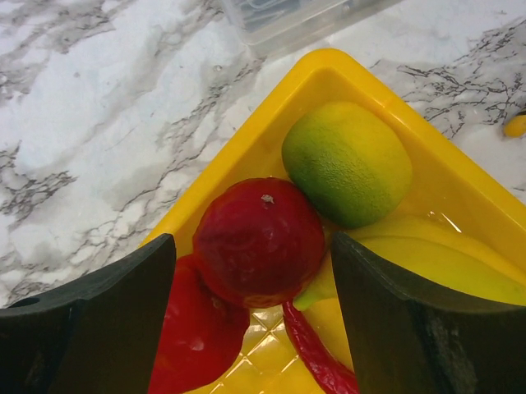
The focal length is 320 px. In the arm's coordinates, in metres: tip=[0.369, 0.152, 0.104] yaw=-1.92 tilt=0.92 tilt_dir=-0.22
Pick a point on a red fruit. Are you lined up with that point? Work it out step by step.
Red fruit: pixel (259, 238)
Where the gripper would land if it went straight down: (252, 241)
Offset right in the picture ≈ 0.004 m
Offset up in the picture ≈ 0.001 m
Picture right, in the arm's axes = (cos(yaw), sin(yaw)) = (cos(-1.92), sin(-1.92)) = (-0.342, -0.940)
Picture up, in the arm's axes = (-sin(yaw), cos(yaw)) = (0.940, -0.342)
Move = offset right × picture right + offset up × picture up = 0.004 × (-0.342, -0.940) + 0.001 × (0.940, -0.342) = (0.000, -0.004) m
Target = tip + move = (0.369, 0.152) + (0.000, -0.004) = (0.369, 0.148) m
Length of the move = √(0.000² + (-0.004)²) = 0.004 m
Lined up (within 0.02 m)? 0.004 < 0.02, so yes
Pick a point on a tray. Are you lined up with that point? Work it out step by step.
Tray: pixel (329, 74)
Where the gripper would land if it went straight down: (252, 241)
Offset right in the picture ≈ 0.037 m
Offset up in the picture ≈ 0.085 m
Picture right, in the arm's axes = (cos(yaw), sin(yaw)) = (cos(-1.92), sin(-1.92)) = (-0.342, -0.940)
Picture up, in the arm's axes = (-sin(yaw), cos(yaw)) = (0.940, -0.342)
Move = offset right × picture right + offset up × picture up = 0.037 × (-0.342, -0.940) + 0.085 × (0.940, -0.342) = (0.067, -0.064) m
Target = tip + move = (0.369, 0.152) + (0.067, -0.064) = (0.436, 0.088) m
Length of the move = √(0.067² + (-0.064)²) = 0.093 m
Lined up (within 0.02 m)? 0.093 ≥ 0.02, so no
